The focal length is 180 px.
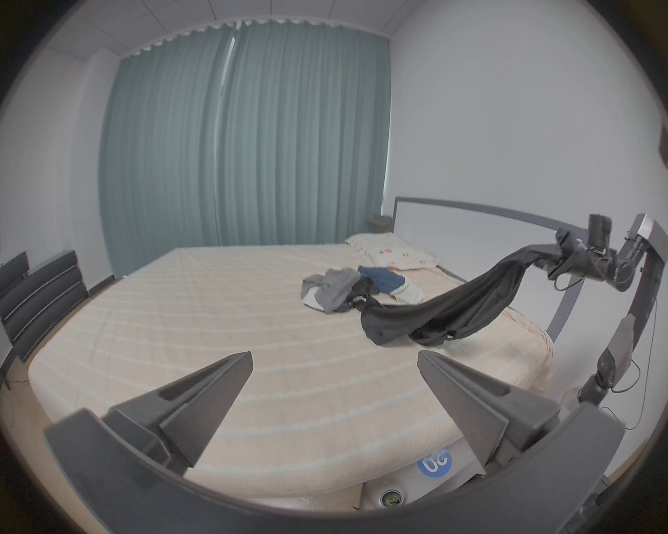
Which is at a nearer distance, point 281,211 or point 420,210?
point 420,210

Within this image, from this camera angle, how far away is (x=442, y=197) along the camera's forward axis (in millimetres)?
1034

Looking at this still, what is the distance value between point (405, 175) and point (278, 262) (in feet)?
4.222

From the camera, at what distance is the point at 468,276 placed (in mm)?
847

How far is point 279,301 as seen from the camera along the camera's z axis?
668 mm

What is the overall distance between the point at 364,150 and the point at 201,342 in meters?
1.967

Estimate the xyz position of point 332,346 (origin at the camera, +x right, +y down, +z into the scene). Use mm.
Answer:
(-4, 222, 478)

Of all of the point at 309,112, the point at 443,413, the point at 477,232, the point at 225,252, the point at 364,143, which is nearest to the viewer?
the point at 443,413

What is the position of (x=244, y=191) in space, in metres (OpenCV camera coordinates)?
(-0.828, -0.703, 1.499)

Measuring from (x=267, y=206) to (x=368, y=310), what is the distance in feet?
4.796

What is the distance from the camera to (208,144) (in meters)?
1.245

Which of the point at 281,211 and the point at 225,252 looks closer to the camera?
the point at 225,252

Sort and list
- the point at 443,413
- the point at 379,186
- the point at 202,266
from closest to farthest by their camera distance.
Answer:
1. the point at 443,413
2. the point at 202,266
3. the point at 379,186

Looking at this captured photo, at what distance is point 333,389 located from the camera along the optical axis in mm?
351

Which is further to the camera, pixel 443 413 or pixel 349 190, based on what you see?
pixel 349 190

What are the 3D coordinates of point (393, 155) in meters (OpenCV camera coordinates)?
(0.591, -1.093, 1.553)

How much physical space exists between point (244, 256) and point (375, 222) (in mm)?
1291

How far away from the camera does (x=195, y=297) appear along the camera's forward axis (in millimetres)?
623

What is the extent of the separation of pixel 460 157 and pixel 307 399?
53.01 inches

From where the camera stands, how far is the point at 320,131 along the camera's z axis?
145.1 centimetres

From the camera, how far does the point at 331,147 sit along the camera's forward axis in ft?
5.031

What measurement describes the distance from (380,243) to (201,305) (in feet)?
3.717

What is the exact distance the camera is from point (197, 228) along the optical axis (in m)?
1.495
